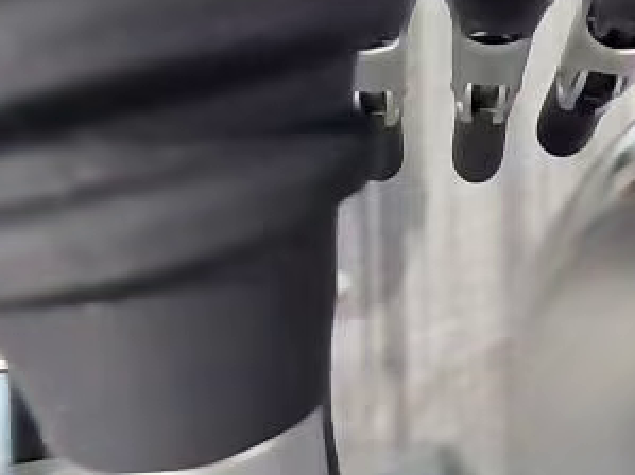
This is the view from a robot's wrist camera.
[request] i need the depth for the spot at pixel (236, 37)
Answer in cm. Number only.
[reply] 4.9
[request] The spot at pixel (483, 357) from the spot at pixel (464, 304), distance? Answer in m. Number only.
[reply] 0.053
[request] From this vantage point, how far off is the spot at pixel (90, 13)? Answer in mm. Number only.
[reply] 45
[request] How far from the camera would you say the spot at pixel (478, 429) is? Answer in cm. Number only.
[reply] 56.4
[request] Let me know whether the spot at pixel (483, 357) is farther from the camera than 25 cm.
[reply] yes
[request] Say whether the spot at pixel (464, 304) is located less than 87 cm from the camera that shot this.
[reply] yes
